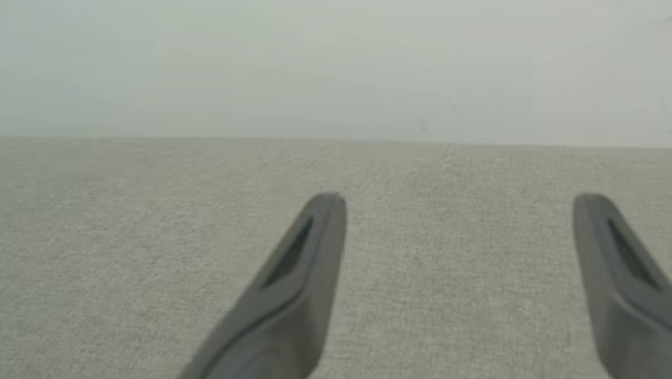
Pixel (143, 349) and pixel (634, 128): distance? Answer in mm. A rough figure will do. 531 millimeters.
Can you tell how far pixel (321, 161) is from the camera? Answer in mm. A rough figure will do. 491 millimeters.
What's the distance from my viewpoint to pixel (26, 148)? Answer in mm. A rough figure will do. 606 millimeters.
